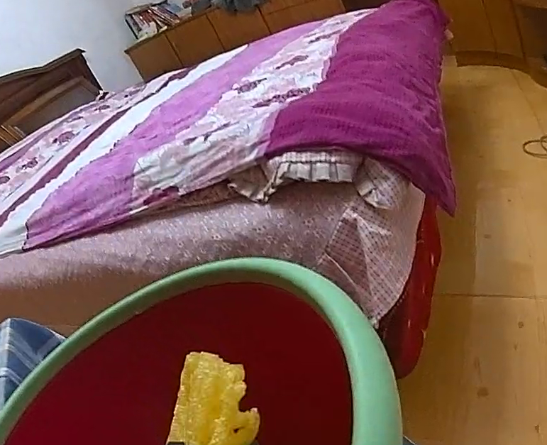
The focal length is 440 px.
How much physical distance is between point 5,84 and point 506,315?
2725 mm

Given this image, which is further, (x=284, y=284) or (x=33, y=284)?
(x=33, y=284)

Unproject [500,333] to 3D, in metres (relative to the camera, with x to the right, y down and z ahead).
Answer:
(0.489, 0.199, 0.818)

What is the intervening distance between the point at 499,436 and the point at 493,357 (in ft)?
0.594

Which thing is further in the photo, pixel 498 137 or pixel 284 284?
pixel 498 137

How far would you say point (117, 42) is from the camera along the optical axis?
3.182 m

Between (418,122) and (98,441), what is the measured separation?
523mm

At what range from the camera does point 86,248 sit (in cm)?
78.8

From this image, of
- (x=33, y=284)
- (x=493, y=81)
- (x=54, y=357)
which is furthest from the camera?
(x=493, y=81)

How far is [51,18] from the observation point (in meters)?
2.636

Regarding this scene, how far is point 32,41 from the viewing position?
248.2 centimetres

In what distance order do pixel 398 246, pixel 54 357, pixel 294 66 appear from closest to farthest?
pixel 54 357
pixel 398 246
pixel 294 66

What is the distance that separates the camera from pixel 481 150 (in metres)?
1.490

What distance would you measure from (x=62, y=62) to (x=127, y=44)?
78.8cm

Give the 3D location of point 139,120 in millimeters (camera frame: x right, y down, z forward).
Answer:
(-459, -385, 1492)

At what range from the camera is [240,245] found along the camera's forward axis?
595mm

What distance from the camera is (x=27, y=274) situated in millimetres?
881

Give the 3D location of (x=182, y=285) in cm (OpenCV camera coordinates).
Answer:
(-5.7, 3.9, 26.6)

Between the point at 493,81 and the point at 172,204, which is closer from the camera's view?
the point at 172,204

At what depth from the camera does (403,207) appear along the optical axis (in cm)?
53.6

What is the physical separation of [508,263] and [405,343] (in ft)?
1.696

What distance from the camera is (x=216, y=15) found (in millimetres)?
2867

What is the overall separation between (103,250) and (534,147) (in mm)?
1470
